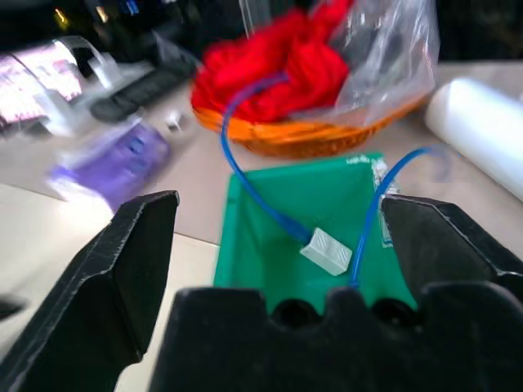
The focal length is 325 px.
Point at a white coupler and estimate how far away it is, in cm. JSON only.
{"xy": [326, 251], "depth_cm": 23.4}
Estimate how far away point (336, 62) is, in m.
0.324
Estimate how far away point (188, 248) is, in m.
0.312
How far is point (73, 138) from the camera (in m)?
0.562
